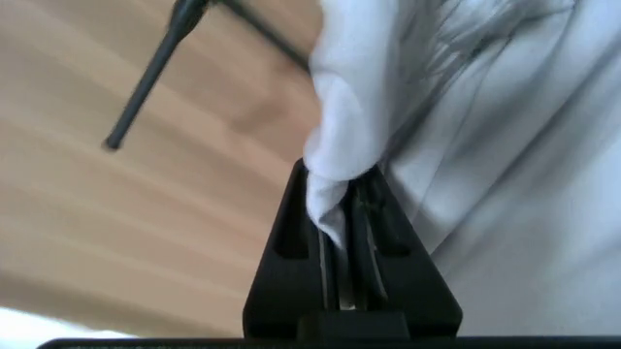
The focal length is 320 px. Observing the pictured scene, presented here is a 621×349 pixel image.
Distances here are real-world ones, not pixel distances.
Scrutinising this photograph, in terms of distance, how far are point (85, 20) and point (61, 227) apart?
0.533 metres

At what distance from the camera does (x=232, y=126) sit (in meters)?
0.699

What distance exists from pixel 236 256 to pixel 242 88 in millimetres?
529

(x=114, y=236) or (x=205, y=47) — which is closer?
(x=205, y=47)

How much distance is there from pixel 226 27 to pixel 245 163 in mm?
305

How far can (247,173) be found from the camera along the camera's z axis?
0.779 metres

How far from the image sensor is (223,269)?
38.55 inches

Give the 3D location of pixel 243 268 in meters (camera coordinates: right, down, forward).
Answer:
(-0.205, 0.297, 0.986)

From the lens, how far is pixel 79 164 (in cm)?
69.8

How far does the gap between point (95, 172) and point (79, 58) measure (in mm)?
261

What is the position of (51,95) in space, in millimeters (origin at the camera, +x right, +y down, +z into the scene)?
(-500, -153, 606)

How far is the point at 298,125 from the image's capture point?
0.718 metres

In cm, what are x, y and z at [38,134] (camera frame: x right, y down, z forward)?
(-56.1, -8.2, 64.5)

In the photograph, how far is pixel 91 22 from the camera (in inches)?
21.35

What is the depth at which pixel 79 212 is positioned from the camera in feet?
2.539

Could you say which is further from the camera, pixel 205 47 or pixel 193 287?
pixel 193 287

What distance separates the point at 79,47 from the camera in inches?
22.13

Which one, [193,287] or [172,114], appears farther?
[193,287]

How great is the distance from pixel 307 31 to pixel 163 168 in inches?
17.57

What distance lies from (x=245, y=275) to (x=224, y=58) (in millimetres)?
683

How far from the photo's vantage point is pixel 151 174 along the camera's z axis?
740 millimetres
